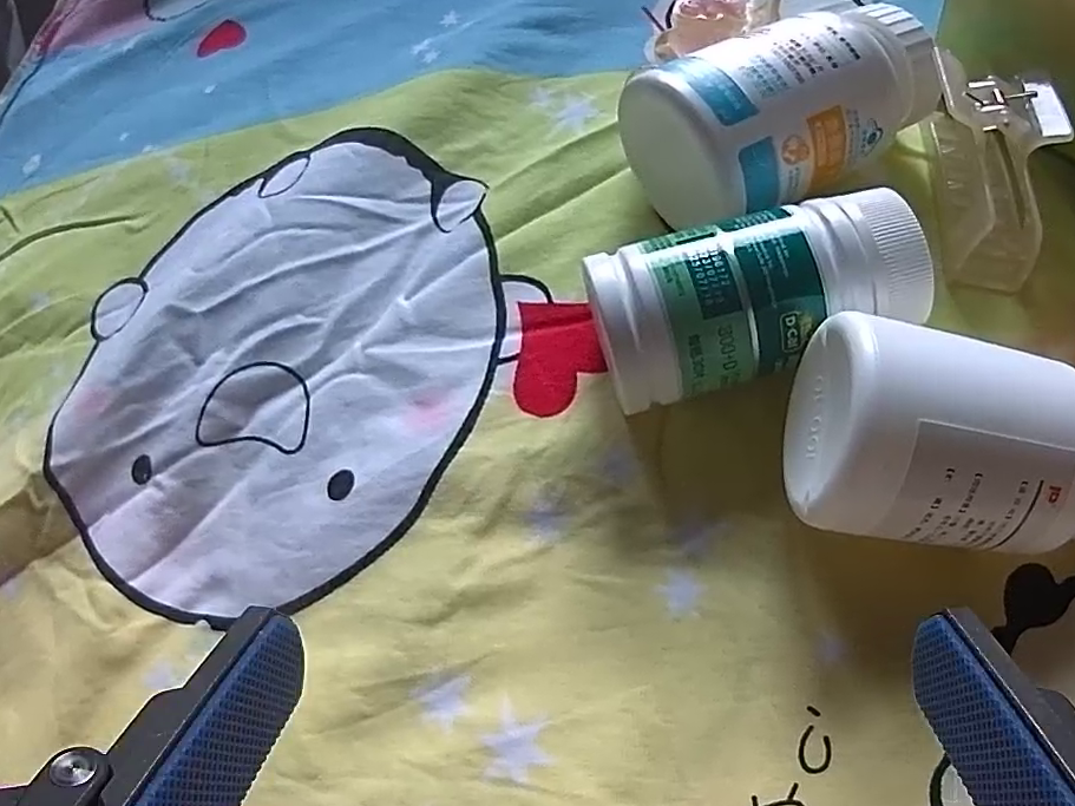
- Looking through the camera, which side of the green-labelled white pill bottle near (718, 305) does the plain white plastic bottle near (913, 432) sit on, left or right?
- Right
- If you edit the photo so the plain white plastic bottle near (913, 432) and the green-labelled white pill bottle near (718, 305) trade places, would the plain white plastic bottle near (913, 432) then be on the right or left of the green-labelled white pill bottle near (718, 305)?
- Left
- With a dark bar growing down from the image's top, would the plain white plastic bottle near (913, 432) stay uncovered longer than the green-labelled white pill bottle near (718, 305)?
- Yes
